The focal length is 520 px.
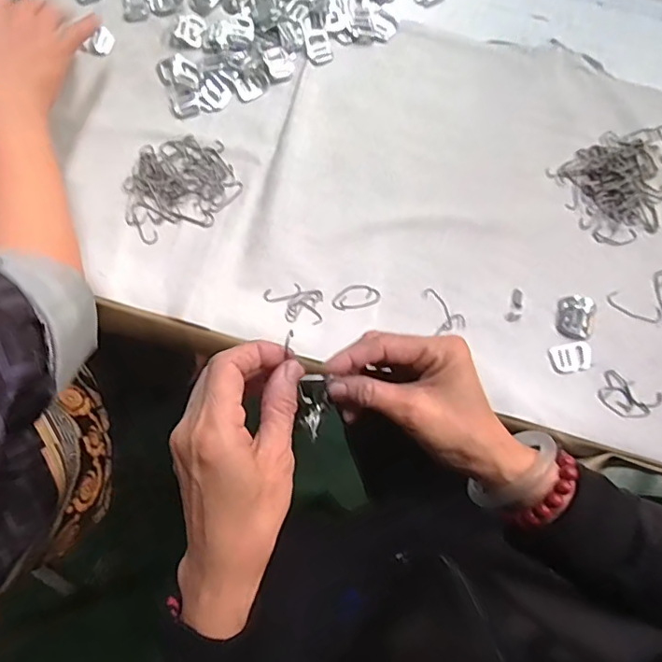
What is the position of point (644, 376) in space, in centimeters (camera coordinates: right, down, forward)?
(27.9, 4.3, 49.3)

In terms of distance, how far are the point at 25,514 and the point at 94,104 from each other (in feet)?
1.292

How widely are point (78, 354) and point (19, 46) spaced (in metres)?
0.277

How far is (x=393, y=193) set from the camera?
0.515m

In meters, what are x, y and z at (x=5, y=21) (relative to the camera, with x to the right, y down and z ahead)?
(-0.273, -0.258, 0.428)

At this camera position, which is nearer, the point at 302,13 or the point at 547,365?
the point at 547,365

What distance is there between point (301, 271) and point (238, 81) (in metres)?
0.210

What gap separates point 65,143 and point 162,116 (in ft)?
0.323

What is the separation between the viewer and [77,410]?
1.660 ft

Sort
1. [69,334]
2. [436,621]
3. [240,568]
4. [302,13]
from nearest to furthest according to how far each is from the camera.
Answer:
[240,568] → [436,621] → [69,334] → [302,13]

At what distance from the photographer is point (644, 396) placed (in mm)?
489

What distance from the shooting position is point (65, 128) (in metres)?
0.502

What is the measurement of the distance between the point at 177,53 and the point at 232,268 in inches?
9.36

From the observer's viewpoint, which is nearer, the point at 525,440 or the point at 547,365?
the point at 525,440

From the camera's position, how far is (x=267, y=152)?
0.514 m

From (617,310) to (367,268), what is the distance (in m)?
0.233

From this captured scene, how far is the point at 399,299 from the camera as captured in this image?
49.1 centimetres

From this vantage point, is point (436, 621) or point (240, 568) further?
point (436, 621)

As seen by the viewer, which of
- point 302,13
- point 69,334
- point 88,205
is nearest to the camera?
point 69,334

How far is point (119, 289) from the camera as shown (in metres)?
0.464

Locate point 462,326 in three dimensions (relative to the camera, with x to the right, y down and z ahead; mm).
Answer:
(117, -3, 486)

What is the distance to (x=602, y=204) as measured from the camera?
0.528 metres

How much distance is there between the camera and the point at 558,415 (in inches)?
18.81
